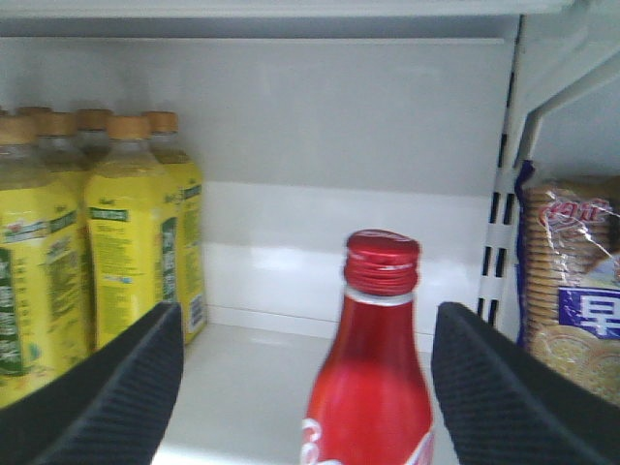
To land the fingertips on the red cap at (382, 257), translate the gripper 2.5 centimetres to the right, 0.1 centimetres up and 4.4 centimetres forward.
Looking through the camera, the yellow label at (132, 210) is about 34.6 centimetres away.
The sideways correction needed to align the end effector with the yellow label at (132, 210) is 12.4 centimetres to the left.
